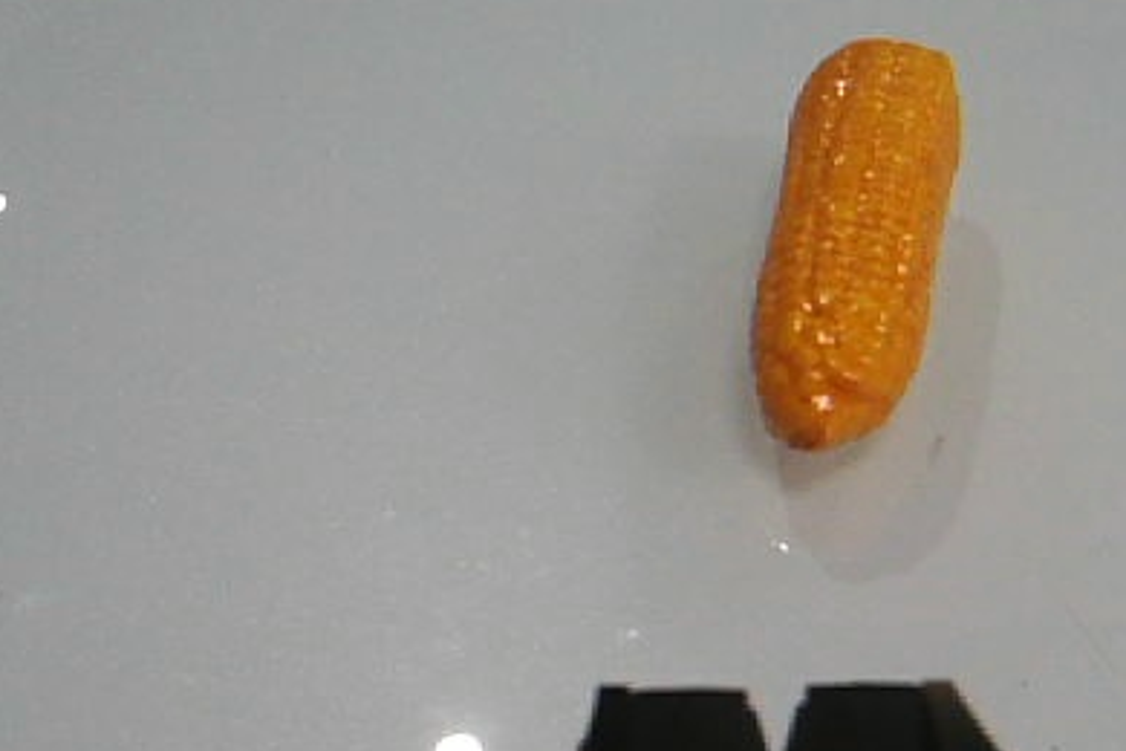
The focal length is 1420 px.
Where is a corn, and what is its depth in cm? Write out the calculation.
Location: (858, 238)
Endpoints: (772, 231), (940, 261)
Size in pixels = √((940 − 772)² + (261 − 231)²) = 171 px
True size ≈ 3.9 cm
Depth = focal length × true size / size in pixels = 1420 × 3.9 / 171 = 32.4 cm
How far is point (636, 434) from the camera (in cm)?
32.2
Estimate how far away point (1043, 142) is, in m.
0.413
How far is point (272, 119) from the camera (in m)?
0.421
